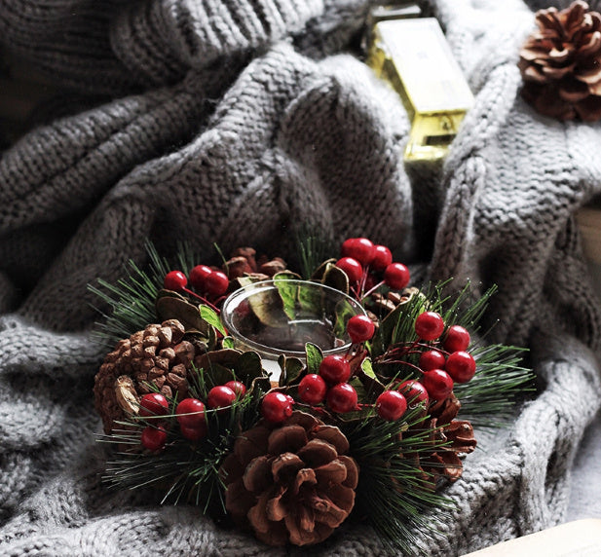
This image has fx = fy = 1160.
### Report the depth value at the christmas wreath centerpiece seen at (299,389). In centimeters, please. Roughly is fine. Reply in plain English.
The range from the camera to the christmas wreath centerpiece seen at (299,389) is 47cm.

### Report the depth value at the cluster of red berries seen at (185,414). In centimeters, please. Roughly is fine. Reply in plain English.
The range from the camera to the cluster of red berries seen at (185,414) is 46cm.

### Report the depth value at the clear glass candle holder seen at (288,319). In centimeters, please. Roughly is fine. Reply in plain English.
The range from the camera to the clear glass candle holder seen at (288,319) is 53cm.

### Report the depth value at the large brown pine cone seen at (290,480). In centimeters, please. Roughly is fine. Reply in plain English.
The range from the camera to the large brown pine cone seen at (290,480) is 46cm.

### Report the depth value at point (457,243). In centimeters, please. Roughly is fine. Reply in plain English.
The range from the camera to point (457,243) is 57cm.

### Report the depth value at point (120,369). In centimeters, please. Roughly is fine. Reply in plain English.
The range from the camera to point (120,369) is 49cm.

